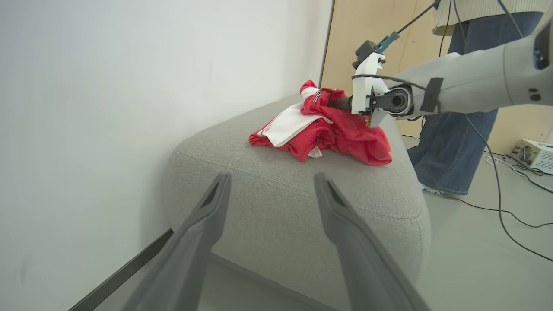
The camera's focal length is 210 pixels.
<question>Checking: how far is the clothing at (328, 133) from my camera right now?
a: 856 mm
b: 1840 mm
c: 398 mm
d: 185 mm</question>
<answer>c</answer>
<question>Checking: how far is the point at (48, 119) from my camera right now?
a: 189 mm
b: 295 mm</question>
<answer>b</answer>
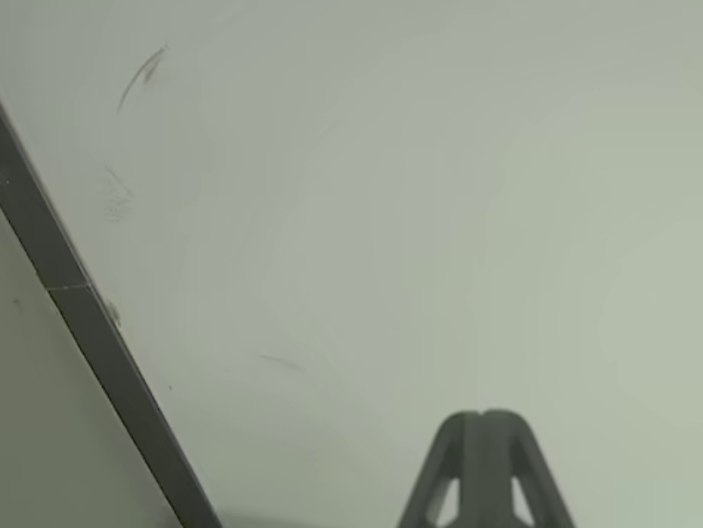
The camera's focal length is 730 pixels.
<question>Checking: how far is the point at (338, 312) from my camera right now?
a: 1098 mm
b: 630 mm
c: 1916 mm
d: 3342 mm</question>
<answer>b</answer>
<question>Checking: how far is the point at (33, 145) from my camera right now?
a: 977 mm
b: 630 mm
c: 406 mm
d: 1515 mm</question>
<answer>b</answer>
